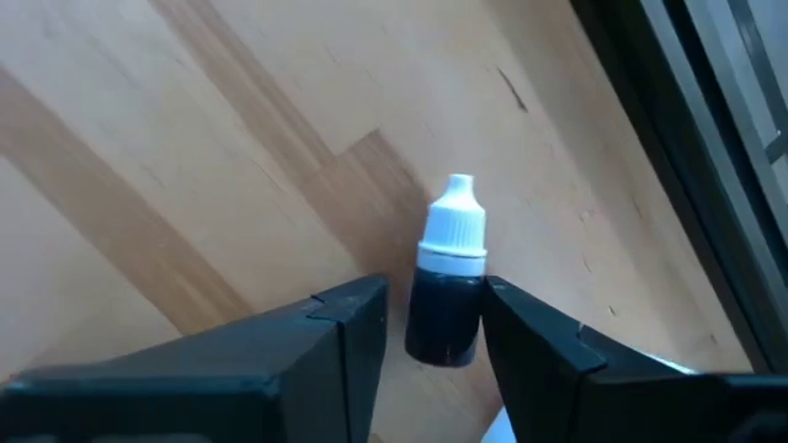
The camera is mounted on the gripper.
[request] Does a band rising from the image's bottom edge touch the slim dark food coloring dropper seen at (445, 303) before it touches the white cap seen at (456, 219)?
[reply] yes
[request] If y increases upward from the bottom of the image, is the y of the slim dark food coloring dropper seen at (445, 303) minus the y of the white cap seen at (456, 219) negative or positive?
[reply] negative
